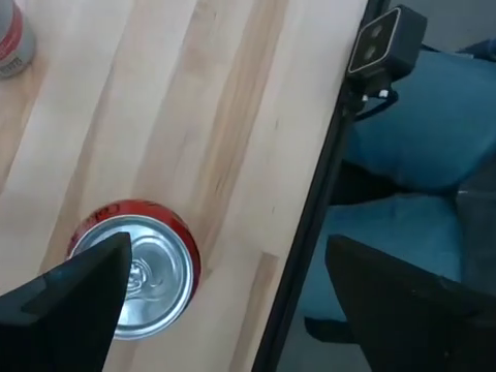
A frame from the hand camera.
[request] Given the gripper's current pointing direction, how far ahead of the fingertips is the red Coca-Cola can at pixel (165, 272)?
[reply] approx. 0.031 m
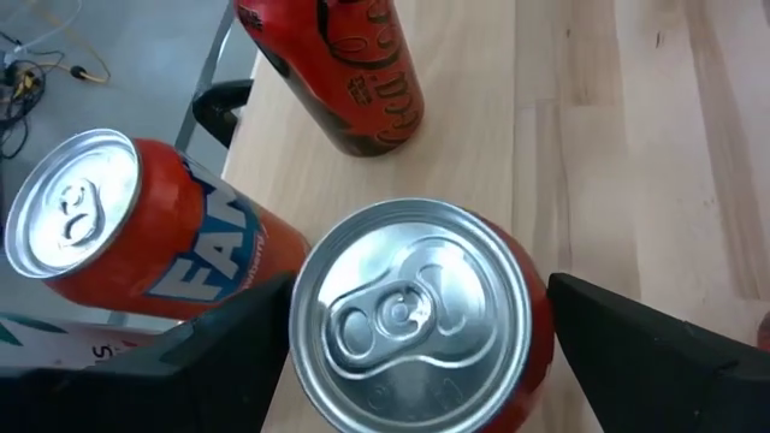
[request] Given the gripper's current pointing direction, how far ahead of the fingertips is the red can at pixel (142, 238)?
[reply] approx. 0.018 m
